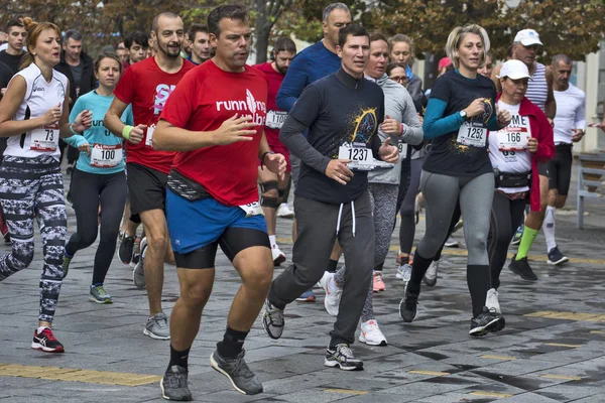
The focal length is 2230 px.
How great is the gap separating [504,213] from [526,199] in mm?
460

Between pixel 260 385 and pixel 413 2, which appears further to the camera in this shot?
pixel 413 2

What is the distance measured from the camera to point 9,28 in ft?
76.2

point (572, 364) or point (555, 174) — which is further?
point (555, 174)

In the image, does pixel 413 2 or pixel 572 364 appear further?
pixel 413 2

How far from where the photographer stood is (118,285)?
1764 centimetres

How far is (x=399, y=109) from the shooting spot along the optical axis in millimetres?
14944

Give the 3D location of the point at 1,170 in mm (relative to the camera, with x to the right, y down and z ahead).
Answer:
(-1820, -186, 13460)

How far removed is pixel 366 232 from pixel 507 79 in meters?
3.72

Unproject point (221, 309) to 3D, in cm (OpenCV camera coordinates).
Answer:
(-57, 76, 1557)

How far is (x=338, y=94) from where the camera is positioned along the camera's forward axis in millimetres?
12536

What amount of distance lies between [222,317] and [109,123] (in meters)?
1.64

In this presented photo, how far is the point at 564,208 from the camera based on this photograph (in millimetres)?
31243

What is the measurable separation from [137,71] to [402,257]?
5186 mm

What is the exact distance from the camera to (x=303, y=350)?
13.0 m

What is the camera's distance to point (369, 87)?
1280 centimetres

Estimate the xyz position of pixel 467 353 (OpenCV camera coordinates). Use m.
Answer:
(0.96, 0.88, 12.98)

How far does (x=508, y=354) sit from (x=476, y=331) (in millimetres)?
890

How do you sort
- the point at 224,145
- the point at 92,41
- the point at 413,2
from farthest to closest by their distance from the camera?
the point at 92,41, the point at 413,2, the point at 224,145

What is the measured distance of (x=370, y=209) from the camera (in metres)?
12.8

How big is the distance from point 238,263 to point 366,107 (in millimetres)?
2181

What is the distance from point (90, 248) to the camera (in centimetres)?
2197

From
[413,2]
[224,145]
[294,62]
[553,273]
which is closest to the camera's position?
[224,145]
